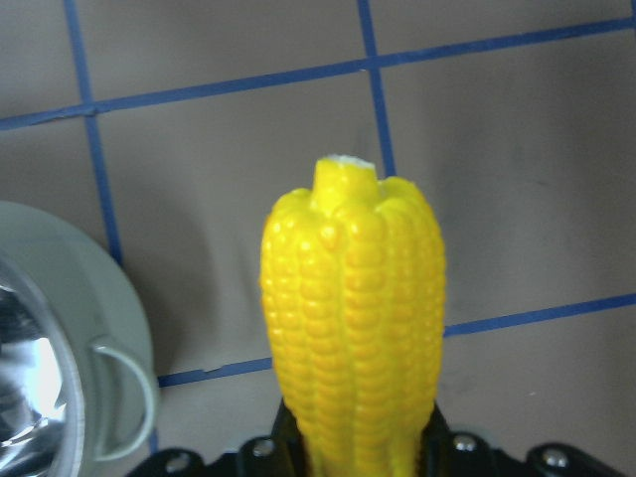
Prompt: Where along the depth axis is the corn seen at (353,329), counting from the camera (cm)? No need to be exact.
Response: 10cm, roughly.

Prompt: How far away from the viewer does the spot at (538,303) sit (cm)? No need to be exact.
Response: Somewhere near 41cm.

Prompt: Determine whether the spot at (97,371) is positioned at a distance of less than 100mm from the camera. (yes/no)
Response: no

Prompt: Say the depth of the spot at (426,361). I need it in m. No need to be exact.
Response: Its depth is about 0.11m.

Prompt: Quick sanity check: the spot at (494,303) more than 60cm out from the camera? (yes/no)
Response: no

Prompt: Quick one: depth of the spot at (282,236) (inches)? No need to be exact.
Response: 4in, roughly.

